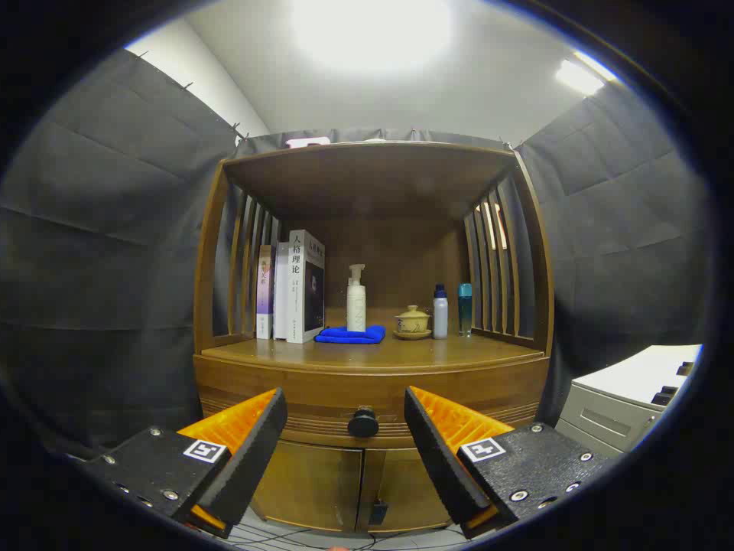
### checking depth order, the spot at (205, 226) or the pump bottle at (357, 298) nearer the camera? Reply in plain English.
The spot at (205, 226).

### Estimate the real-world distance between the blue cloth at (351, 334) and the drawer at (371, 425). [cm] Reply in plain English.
They're about 27.5 cm apart.

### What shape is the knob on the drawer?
The knob is round.

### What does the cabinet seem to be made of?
brown wood

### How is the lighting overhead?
bright, with an overexposed ceiling light

